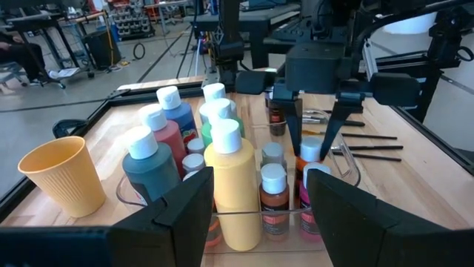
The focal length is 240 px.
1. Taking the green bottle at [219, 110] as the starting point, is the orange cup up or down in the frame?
down
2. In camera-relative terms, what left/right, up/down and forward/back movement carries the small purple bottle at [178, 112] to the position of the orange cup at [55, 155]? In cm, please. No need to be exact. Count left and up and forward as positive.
[+20, -6, +4]
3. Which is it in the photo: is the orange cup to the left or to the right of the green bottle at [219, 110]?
left
